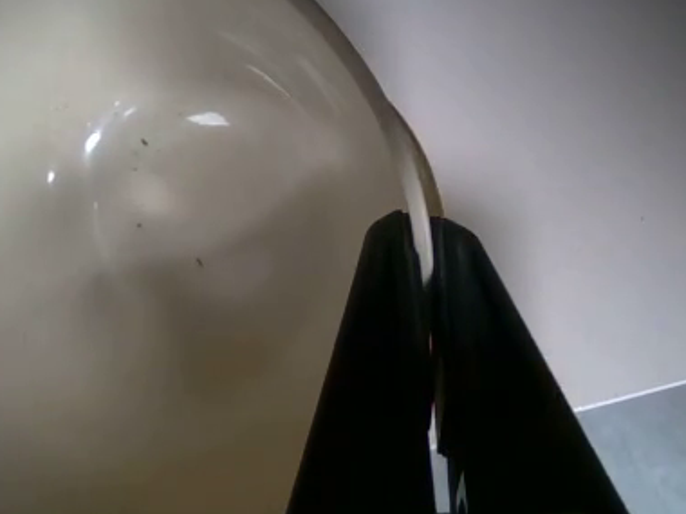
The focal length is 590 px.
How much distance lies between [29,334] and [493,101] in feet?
0.55

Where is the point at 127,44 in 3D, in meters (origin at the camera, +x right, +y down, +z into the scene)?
(-0.061, -0.061, 0.171)

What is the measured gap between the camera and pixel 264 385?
188 mm

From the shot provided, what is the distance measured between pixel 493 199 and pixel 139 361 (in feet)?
0.42

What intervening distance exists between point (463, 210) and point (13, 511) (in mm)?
159

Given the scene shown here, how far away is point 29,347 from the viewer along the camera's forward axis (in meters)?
0.20

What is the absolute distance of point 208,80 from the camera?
175 millimetres

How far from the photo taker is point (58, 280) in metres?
0.20

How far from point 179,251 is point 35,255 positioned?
4.7 centimetres

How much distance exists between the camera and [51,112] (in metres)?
0.19

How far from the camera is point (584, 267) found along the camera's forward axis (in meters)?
0.18

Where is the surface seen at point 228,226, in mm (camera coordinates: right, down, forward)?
(-36, -10, 191)

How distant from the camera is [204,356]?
0.20 metres

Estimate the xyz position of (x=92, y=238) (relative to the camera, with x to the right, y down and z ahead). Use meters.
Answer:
(-0.082, -0.006, 0.202)

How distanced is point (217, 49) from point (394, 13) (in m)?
0.07

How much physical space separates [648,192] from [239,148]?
0.12 meters

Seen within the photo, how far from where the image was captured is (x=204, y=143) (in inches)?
7.34

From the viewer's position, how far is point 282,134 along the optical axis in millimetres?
174
